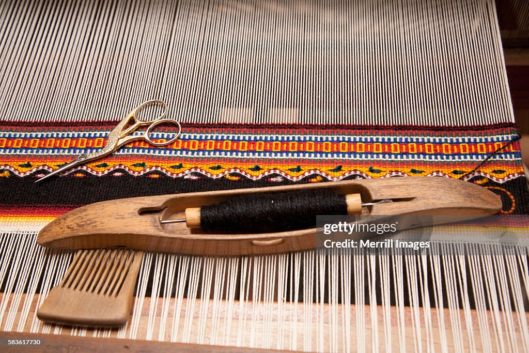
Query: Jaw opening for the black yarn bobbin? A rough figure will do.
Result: 2 cm
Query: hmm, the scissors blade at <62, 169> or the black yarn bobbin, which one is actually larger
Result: the black yarn bobbin
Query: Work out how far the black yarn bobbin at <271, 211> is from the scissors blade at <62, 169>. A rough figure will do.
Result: 15 cm
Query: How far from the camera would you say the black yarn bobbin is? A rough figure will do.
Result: 38 cm
